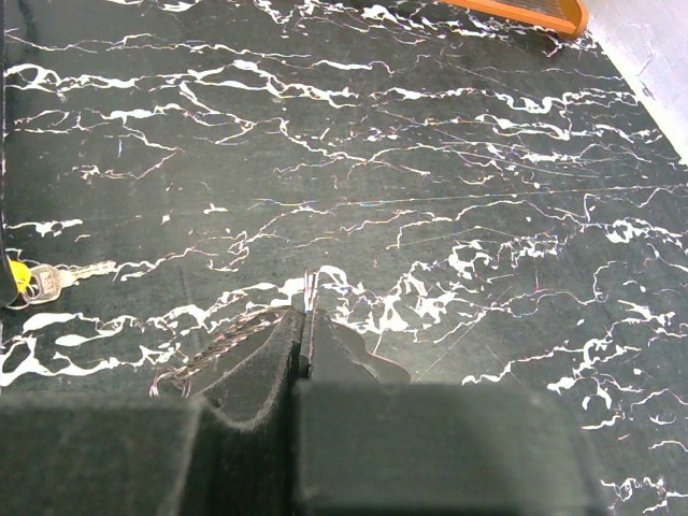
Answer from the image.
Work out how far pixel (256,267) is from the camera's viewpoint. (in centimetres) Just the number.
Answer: 32.3
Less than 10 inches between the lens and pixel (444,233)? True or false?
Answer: false
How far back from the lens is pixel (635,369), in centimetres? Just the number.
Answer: 38.9
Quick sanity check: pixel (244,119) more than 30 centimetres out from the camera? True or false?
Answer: true
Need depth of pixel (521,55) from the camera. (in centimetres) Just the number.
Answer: 57.6
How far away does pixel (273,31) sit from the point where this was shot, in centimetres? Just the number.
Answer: 45.2
